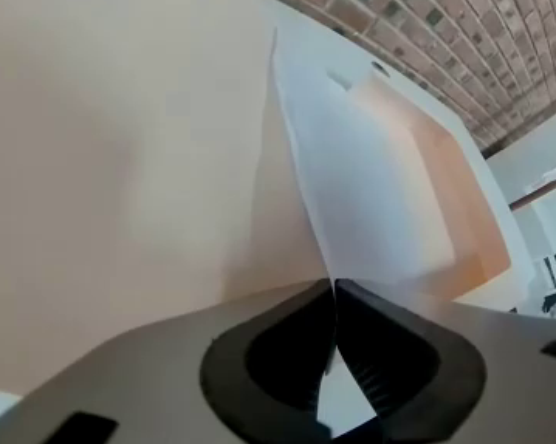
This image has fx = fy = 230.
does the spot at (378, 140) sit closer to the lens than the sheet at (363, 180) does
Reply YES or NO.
NO
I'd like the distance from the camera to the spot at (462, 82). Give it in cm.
50.7 cm
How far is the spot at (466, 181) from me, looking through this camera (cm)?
26.4 cm
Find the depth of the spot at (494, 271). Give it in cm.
23.6 cm
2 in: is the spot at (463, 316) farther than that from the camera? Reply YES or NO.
YES
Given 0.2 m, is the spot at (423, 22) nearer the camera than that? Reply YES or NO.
NO
